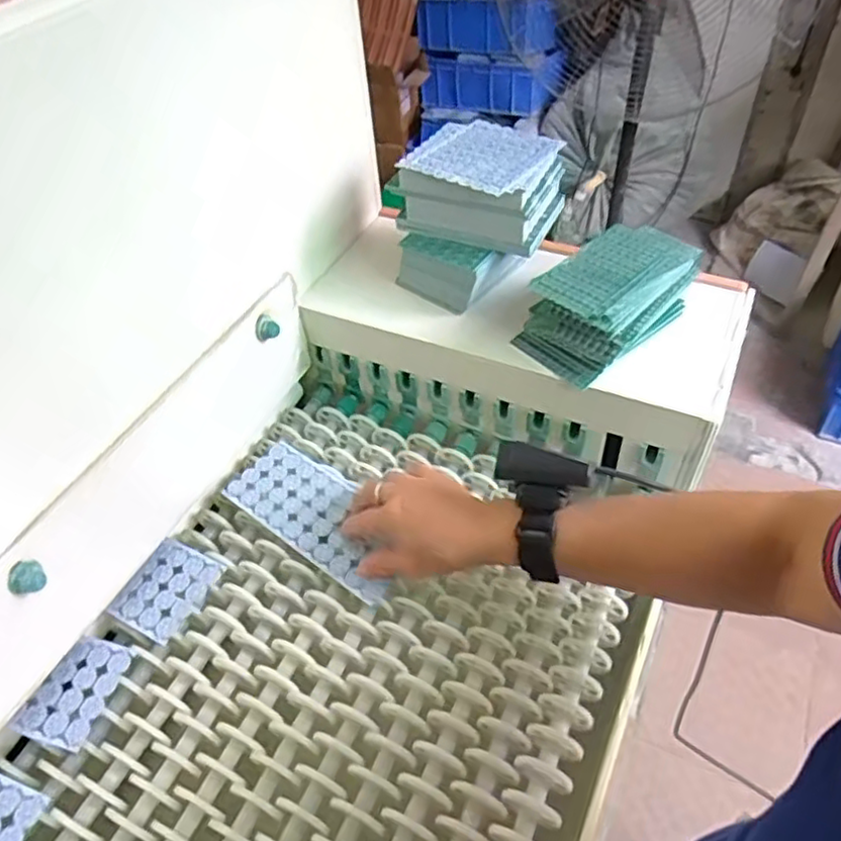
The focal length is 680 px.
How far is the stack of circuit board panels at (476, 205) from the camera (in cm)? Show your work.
Edges: (455, 122), (455, 314)
True span ≈ 19.0 cm
Span in the image = 314 - 122 = 192 px
Depth = focal length · true span / span in the image = 680 · 19.0 / 192 = 67.3 cm
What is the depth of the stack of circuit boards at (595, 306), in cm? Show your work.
Edges: (530, 356), (681, 240)
True span ≈ 17.6 cm
Span in the image = √((681 - 530)² + (356 - 240)²) = 190 px
Depth = focal length · true span / span in the image = 680 · 17.6 / 190 = 63.0 cm
